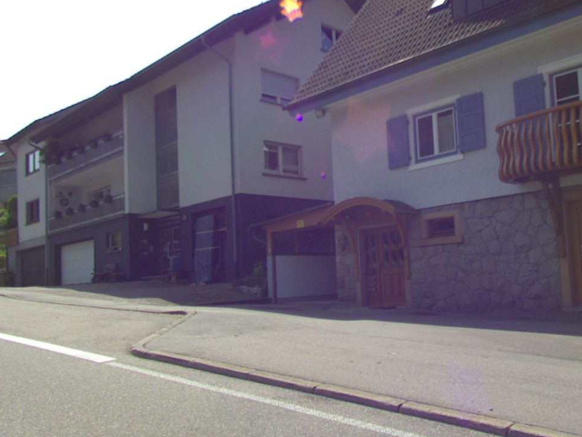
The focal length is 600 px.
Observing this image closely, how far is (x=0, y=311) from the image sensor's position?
51.4 feet

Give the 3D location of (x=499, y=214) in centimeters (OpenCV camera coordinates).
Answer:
(446, -8, 1252)

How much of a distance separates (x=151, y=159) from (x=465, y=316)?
58.9 feet

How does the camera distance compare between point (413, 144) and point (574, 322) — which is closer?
point (574, 322)

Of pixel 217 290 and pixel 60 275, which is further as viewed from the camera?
pixel 60 275

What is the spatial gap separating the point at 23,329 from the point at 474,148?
9771 mm

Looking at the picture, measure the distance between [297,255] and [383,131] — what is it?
891cm

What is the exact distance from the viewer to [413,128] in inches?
573

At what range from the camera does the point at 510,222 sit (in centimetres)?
1229

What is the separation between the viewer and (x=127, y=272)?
25830 mm

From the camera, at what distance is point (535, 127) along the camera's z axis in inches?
468

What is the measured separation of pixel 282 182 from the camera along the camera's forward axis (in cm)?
2316

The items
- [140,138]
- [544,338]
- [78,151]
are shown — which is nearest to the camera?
[544,338]

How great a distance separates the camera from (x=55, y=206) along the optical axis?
33.3 m

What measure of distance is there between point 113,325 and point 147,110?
16617 millimetres

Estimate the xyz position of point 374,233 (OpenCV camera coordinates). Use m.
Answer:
(2.19, 0.38, 15.59)

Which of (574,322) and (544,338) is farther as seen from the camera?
(574,322)

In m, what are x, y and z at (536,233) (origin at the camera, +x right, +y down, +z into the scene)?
(5.00, 0.29, 11.88)

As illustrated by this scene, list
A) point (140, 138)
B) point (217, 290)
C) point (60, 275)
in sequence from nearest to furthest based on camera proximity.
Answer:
point (217, 290), point (140, 138), point (60, 275)

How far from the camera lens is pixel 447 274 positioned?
13.5 metres

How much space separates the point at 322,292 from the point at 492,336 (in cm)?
1051

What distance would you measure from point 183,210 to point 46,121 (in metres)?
13.0

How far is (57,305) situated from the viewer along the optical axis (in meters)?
16.8
